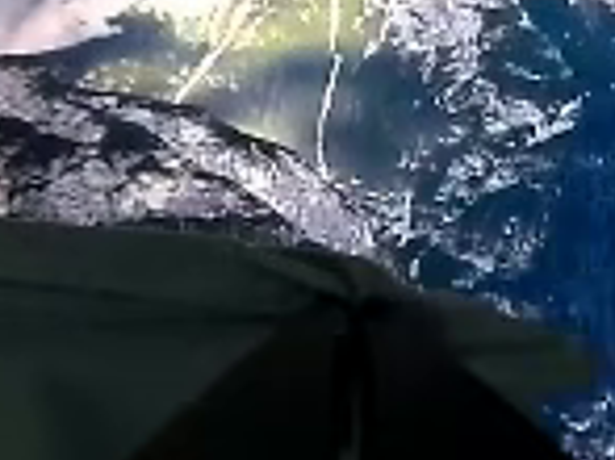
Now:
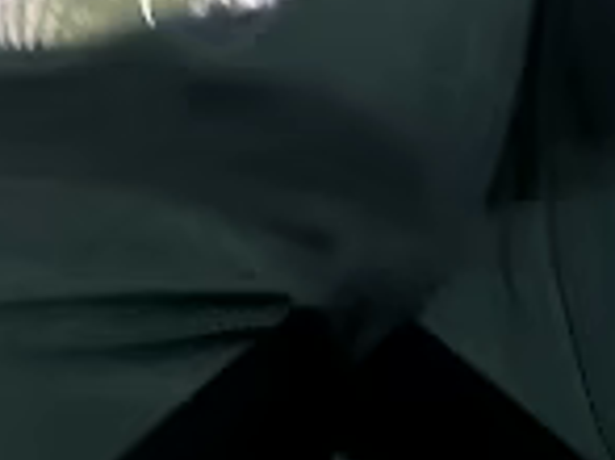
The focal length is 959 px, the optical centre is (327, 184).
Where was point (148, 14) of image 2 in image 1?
[332, 42]
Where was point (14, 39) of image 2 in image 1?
[219, 36]
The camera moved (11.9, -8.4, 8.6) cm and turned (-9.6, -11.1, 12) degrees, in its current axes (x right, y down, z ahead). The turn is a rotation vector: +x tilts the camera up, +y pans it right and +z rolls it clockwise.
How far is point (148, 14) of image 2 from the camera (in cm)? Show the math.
Match in image 1: (332, 42)
Lens distortion: small
Without the rotation = (332, 42) rotated by (9.6, 11.1, -12) degrees = (474, -149)
Disparity in x = 474 - 148 = 326 px
Pixels from centre = 474 - 327 = 147 px
Depth = (focal length * move right - pixels from centre * move ahead) / disparity = (959 * 11.9 - 147 * 8.6) / 326 = (11412.1 - 1264.2) / 326 = 10147.9 / 326 = 31.1 cm
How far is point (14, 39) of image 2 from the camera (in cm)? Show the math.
Match in image 1: (219, 36)
Lens distortion: small
Without the rotation = (219, 36) rotated by (9.6, 11.1, -12) degrees = (357, -125)
Disparity in x = 357 - 14 = 343 px
Pixels from centre = 357 - 327 = 30 px
Depth = (focal length * move right - pixels from centre * move ahead) / disparity = (959 * 11.9 - 30 * 8.6) / 343 = (11412.1 - 258) / 343 = 11154.1 / 343 = 32.5 cm
